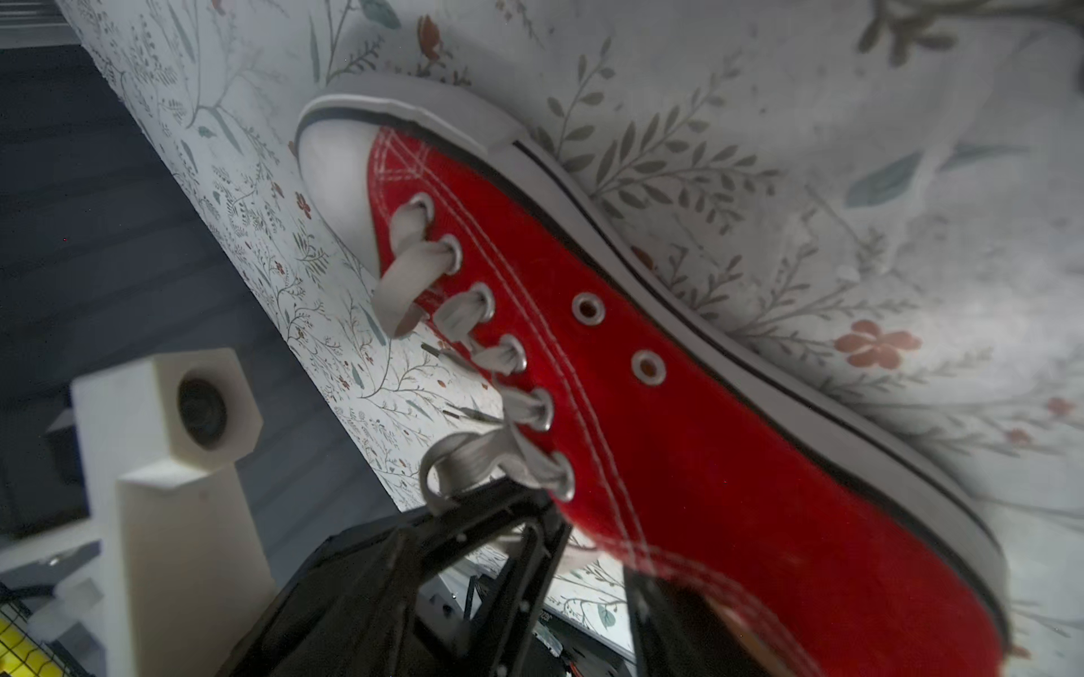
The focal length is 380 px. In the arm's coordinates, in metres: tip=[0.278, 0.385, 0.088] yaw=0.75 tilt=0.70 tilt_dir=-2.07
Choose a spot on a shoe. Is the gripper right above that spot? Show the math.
Shoe: pixel (600, 342)
Spot straight below the gripper: (656, 373)
Offset right in the picture ≈ -0.004 m
Offset up in the picture ≈ 0.040 m
Picture right, in the arm's axes = (cos(yaw), sin(yaw)) = (cos(0.75), sin(0.75)) = (0.732, 0.682)
Picture up, in the arm's axes = (-sin(yaw), cos(yaw)) = (-0.682, 0.732)
Move = offset right × picture right + offset up × picture up = -0.004 × (0.732, 0.682) + 0.040 × (-0.682, 0.732) = (-0.030, 0.027) m
New position = tip + move = (0.278, 0.385) + (-0.030, 0.027) = (0.248, 0.412) m
Distance to move = √((-0.030)² + 0.027²) = 0.040 m
Lined up (within 0.02 m)? 0.040 ≥ 0.02, so no
